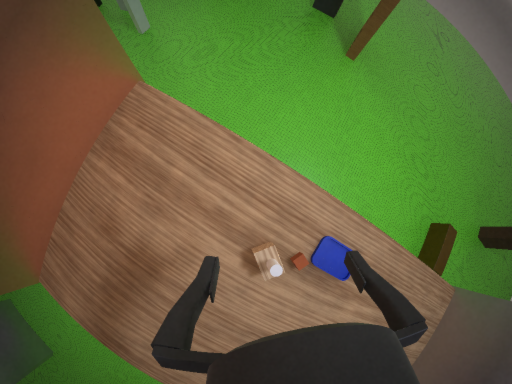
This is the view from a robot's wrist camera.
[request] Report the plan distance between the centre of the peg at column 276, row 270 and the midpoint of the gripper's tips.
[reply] 3.1 in
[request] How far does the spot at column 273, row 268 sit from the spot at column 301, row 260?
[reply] 4.4 in
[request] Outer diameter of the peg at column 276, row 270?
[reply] 0.9 in
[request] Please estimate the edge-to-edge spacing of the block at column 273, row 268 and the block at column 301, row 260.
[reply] 1.1 in
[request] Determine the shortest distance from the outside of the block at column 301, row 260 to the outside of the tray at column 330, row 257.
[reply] 0.5 in
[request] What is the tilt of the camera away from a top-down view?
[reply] 7°
